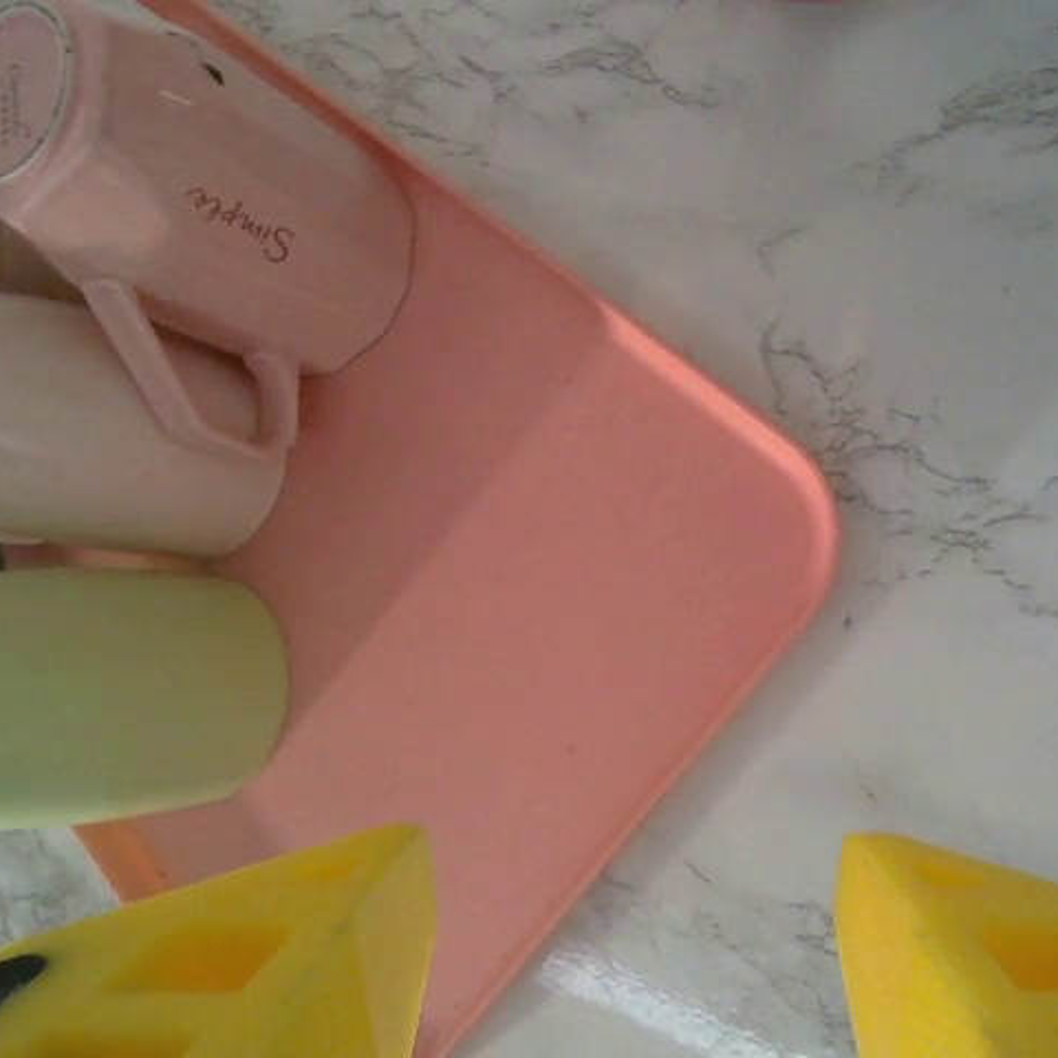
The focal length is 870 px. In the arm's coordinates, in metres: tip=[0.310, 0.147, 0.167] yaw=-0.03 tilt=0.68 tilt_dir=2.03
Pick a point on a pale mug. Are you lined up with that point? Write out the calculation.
Pale mug: pixel (78, 419)
Where the gripper would land if lowered vertically: (839, 752)
Offset right in the image ≈ -0.199 m
Offset up in the image ≈ 0.093 m
Image right, in the arm's axes = (cos(yaw), sin(yaw)) = (cos(-0.03), sin(-0.03)) = (1.000, -0.030)
Image up, in the arm's axes = (-sin(yaw), cos(yaw)) = (0.030, 1.000)
Move = offset right × image right + offset up × image up = -0.199 × (1.000, -0.030) + 0.093 × (0.030, 1.000) = (-0.196, 0.099) m
Goal = tip + move = (0.310, 0.147) + (-0.196, 0.099) = (0.114, 0.246) m
Distance to move = √((-0.196)² + 0.099²) = 0.220 m
Lined up (within 0.02 m)? 0.220 ≥ 0.02, so no
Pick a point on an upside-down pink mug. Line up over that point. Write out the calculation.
Upside-down pink mug: pixel (190, 199)
Where the gripper would land if lowered vertically: (839, 752)
Offset right in the image ≈ -0.149 m
Offset up in the image ≈ 0.145 m
Image right, in the arm's axes = (cos(yaw), sin(yaw)) = (cos(-0.03), sin(-0.03)) = (1.000, -0.030)
Image up, in the arm's axes = (-sin(yaw), cos(yaw)) = (0.030, 1.000)
Move = offset right × image right + offset up × image up = -0.149 × (1.000, -0.030) + 0.145 × (0.030, 1.000) = (-0.145, 0.149) m
Goal = tip + move = (0.310, 0.147) + (-0.145, 0.149) = (0.165, 0.296) m
Distance to move = √((-0.145)² + 0.149²) = 0.208 m
Lined up already (within 0.02 m)? 0.208 ≥ 0.02, so no
